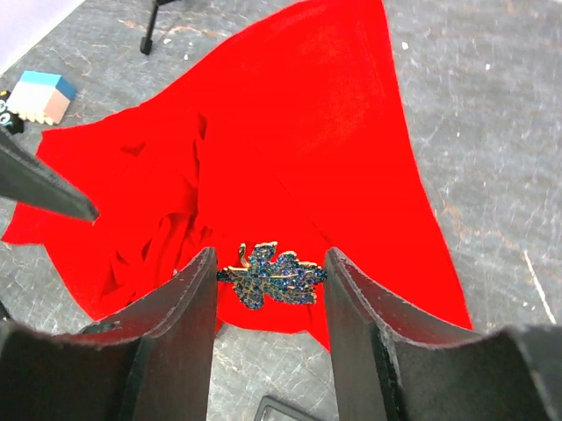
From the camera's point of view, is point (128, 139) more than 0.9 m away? no
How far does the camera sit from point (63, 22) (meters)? Judging by eye, point (63, 22) is 0.587 m from the camera.
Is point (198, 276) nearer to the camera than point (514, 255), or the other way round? Of point (514, 255) and point (198, 276), the lower depth value goes to point (198, 276).
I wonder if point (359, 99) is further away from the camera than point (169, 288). yes
